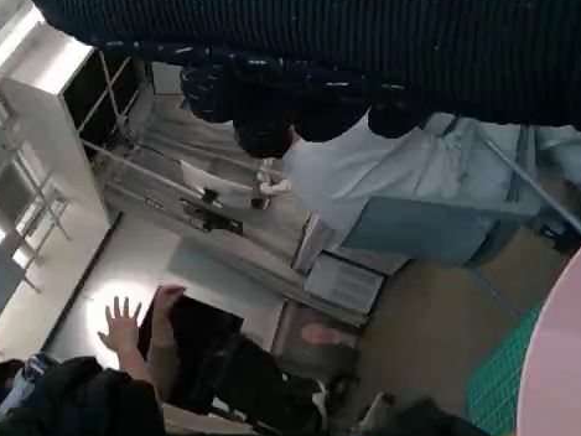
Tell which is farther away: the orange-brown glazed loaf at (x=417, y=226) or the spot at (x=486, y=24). There isn't an orange-brown glazed loaf in this view.
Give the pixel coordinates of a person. (x=76, y=424)
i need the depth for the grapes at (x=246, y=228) I don't see any grapes in this image.
